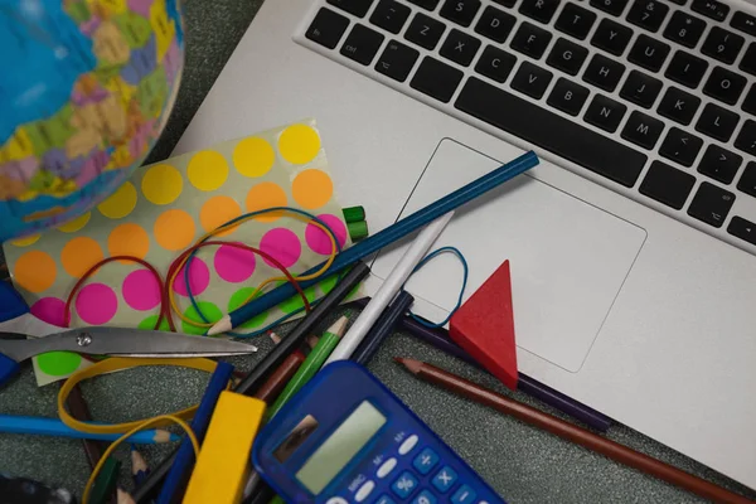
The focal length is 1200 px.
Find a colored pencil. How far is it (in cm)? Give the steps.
Location: (384, 237)
Opposite edges: (208, 333), (536, 156)
Span in the image = sqrt((536 - 208)^2 + (333 - 156)^2) = 373 px
Actual span: about 17.2 cm
Depth = focal length * actual span / span in the image = 1200 * 17.2 / 373 = 55.3 cm
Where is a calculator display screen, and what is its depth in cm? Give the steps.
Location: (340, 447)
Opposite edges: (305, 486), (376, 410)
Span in the image = sqrt((376 - 305)^2 + (486 - 410)^2) = 104 px
Actual span: about 4.5 cm
Depth = focal length * actual span / span in the image = 1200 * 4.5 / 104 = 51.9 cm
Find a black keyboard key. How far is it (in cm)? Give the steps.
Location: (551, 132)
Opposite edges: (460, 92), (639, 173)
Span in the image = sqrt((639 - 460)^2 + (173 - 92)^2) = 196 px
Actual span: about 9.3 cm
Depth = focal length * actual span / span in the image = 1200 * 9.3 / 196 = 56.9 cm
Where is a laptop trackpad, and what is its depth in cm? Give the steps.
Location: (537, 253)
Opposite edges: (411, 195), (612, 301)
Span in the image = sqrt((612 - 411)^2 + (301 - 195)^2) = 227 px
Actual span: about 10.6 cm
Depth = focal length * actual span / span in the image = 1200 * 10.6 / 227 = 56.0 cm
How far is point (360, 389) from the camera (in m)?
0.523
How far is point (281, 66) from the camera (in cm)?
58.4
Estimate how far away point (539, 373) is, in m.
0.546
